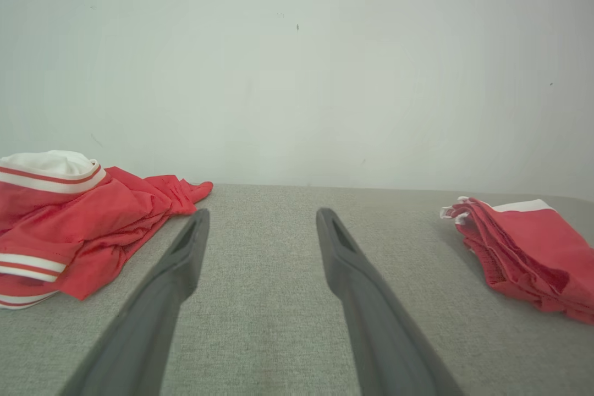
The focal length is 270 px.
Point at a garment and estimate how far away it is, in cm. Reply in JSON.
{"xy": [77, 212], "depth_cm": 21.9}
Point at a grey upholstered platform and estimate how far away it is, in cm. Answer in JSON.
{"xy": [260, 342], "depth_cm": 19.4}
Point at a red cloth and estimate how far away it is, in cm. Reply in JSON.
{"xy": [544, 268], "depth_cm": 21.1}
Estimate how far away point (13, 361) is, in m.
0.175
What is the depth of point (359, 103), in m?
0.538
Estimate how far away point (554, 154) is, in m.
0.606
